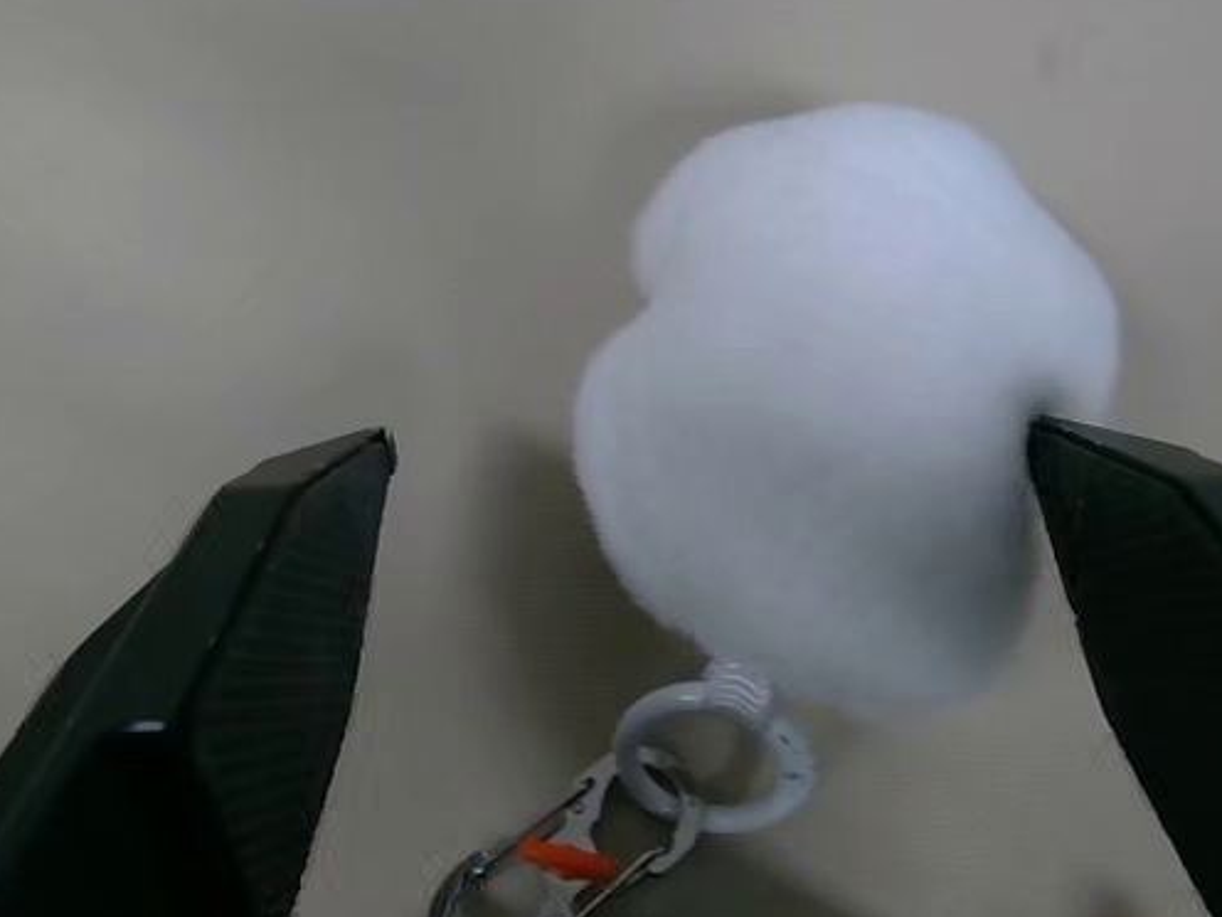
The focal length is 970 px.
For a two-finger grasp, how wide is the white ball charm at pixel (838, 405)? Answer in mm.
The white ball charm at pixel (838, 405): about 41 mm.
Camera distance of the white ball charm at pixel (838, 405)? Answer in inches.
I'd estimate 3.6 in.
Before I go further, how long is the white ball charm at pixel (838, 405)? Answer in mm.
About 61 mm.
